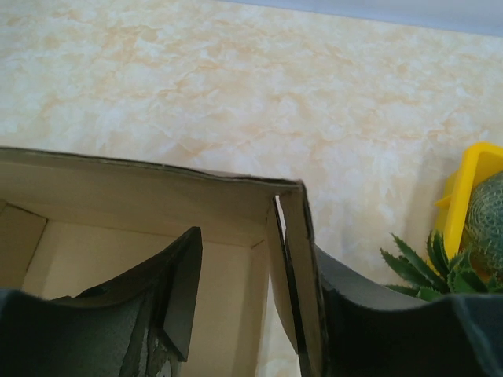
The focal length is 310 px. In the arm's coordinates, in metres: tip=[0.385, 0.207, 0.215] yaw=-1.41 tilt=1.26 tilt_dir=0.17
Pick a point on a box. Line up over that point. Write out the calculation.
Box: pixel (98, 229)
Spot straight below the gripper: (249, 278)
Offset right in the picture ≈ -0.171 m
Offset up in the picture ≈ 0.052 m
Picture right, in the arm's axes = (cos(yaw), sin(yaw)) = (cos(-1.41), sin(-1.41)) = (0.160, -0.987)
Picture up, in the arm's axes = (-sin(yaw), cos(yaw)) = (0.987, 0.160)
Move = offset right × picture right + offset up × picture up = -0.171 × (0.160, -0.987) + 0.052 × (0.987, 0.160) = (0.024, 0.177) m
New position = tip + move = (0.385, 0.207) + (0.024, 0.177) = (0.409, 0.384) m
Length of the move = √(0.024² + 0.177²) = 0.179 m
Already lined up (within 0.02 m)? 0.179 ≥ 0.02, so no
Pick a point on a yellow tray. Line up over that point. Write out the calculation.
Yellow tray: pixel (482, 159)
Spot straight below the gripper: (249, 278)
Offset right in the picture ≈ 0.239 m
Offset up in the picture ≈ 0.111 m
Picture right, in the arm's axes = (cos(yaw), sin(yaw)) = (cos(-1.41), sin(-1.41)) = (0.160, -0.987)
Picture up, in the arm's axes = (-sin(yaw), cos(yaw)) = (0.987, 0.160)
Move = offset right × picture right + offset up × picture up = 0.239 × (0.160, -0.987) + 0.111 × (0.987, 0.160) = (0.148, -0.218) m
New position = tip + move = (0.385, 0.207) + (0.148, -0.218) = (0.533, -0.011) m
Length of the move = √(0.148² + (-0.218)²) = 0.263 m
Already lined up (within 0.02 m)? 0.263 ≥ 0.02, so no
